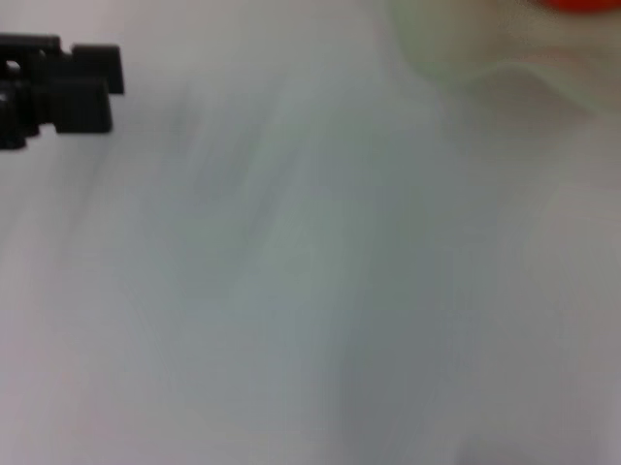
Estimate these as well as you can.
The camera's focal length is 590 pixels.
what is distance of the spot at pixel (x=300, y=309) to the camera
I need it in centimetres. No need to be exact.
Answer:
~27cm.
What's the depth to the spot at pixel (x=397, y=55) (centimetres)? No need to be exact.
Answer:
~28cm.
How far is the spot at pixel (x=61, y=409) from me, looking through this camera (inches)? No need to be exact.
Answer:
~14in.
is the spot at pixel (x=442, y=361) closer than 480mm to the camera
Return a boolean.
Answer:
True
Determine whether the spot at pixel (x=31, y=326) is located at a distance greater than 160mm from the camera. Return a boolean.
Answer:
True
